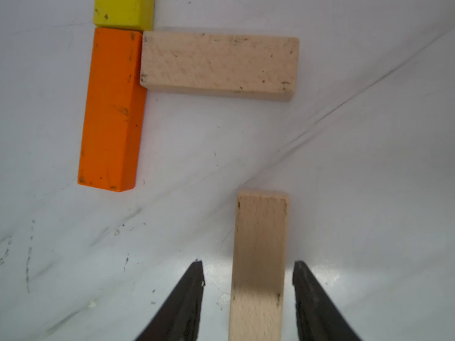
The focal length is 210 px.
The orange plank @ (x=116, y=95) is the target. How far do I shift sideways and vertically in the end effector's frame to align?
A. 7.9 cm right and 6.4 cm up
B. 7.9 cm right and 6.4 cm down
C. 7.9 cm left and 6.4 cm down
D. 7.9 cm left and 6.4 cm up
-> D
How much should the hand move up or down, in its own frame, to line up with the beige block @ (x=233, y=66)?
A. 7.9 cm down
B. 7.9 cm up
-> B
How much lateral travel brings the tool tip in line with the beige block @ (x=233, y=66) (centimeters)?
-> 0.8 cm left.
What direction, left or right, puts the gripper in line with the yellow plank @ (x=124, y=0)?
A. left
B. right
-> A
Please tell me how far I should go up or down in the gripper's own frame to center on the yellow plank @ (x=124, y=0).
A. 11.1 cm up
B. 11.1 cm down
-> A
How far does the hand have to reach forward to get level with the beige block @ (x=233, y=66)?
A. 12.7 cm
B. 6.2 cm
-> B
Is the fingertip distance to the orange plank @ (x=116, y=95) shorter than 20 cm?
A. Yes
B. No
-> A
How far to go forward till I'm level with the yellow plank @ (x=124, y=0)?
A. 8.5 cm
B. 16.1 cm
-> A
